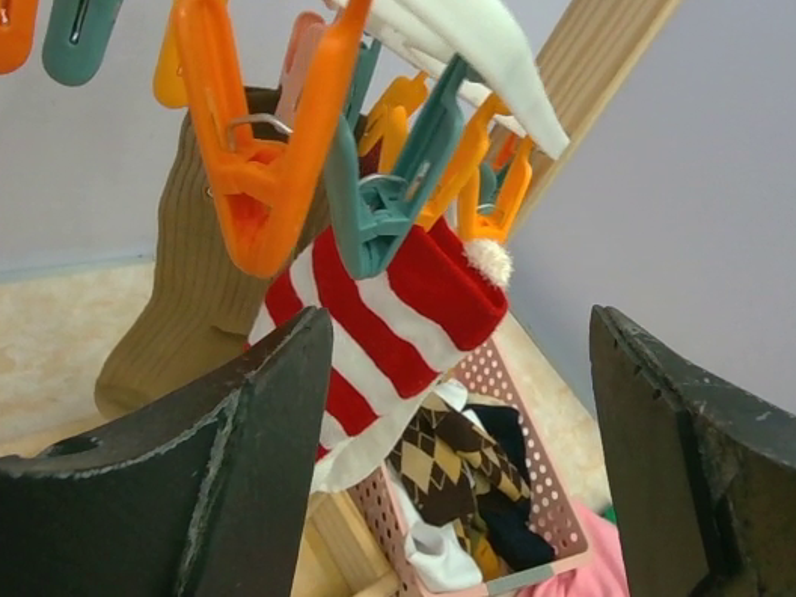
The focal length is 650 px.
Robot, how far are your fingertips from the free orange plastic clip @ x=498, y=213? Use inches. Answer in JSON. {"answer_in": 5.4}
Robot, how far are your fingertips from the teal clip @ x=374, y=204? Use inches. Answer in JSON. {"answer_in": 1.6}
